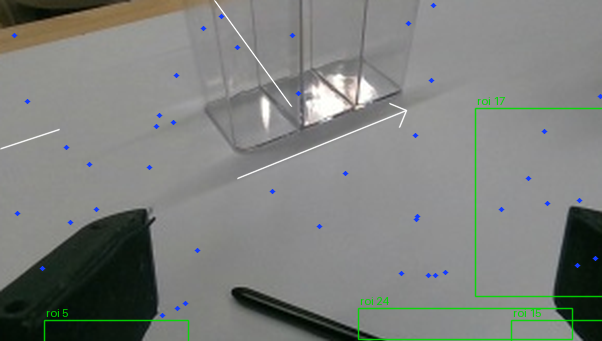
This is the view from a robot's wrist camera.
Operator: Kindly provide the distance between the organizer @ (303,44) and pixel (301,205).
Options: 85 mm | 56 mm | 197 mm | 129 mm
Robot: 85 mm
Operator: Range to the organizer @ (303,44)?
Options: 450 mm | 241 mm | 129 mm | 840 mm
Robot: 241 mm
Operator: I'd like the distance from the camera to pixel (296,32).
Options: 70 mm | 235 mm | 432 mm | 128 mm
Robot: 235 mm
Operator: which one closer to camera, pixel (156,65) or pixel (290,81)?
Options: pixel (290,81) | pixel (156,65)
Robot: pixel (290,81)
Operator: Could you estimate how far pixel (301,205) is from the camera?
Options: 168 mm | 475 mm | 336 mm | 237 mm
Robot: 237 mm
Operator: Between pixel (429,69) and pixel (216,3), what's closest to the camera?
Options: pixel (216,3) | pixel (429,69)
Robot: pixel (216,3)
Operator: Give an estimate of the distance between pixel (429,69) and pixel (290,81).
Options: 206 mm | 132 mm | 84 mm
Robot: 132 mm
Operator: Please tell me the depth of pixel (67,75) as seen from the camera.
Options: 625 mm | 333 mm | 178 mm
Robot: 333 mm
